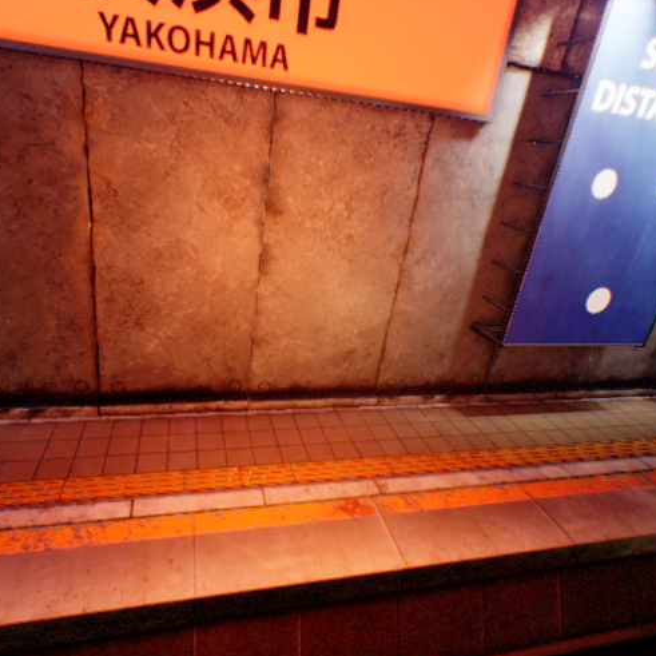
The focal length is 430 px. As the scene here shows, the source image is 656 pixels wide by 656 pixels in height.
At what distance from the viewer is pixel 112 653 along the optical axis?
11.8 ft

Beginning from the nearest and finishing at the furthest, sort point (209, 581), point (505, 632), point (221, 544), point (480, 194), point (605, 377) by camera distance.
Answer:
point (209, 581), point (221, 544), point (505, 632), point (480, 194), point (605, 377)

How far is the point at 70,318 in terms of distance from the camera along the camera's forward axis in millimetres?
4998

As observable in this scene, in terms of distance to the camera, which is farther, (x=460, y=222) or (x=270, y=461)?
(x=460, y=222)

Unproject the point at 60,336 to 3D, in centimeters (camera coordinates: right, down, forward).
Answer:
(-334, 9, 505)

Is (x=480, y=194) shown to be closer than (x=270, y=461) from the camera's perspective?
No

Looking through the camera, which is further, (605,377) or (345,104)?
(605,377)

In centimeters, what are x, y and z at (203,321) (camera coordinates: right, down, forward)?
(-167, -10, 554)

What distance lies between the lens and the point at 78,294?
193 inches

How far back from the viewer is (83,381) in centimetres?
538

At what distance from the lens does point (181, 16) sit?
13.2 feet

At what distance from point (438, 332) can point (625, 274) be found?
269 cm

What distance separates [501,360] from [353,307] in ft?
9.57

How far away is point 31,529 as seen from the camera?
387cm

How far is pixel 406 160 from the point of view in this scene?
5514mm

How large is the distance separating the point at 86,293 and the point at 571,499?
6.46 meters

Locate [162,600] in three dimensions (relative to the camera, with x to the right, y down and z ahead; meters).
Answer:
(-1.40, 2.27, 3.54)

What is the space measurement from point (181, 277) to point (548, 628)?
5820 millimetres

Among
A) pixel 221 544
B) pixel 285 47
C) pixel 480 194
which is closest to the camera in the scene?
pixel 221 544

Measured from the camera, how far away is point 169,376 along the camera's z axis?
5709mm

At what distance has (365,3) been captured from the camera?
4485 mm

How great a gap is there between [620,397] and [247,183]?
7.82m

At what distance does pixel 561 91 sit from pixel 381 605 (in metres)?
6.52
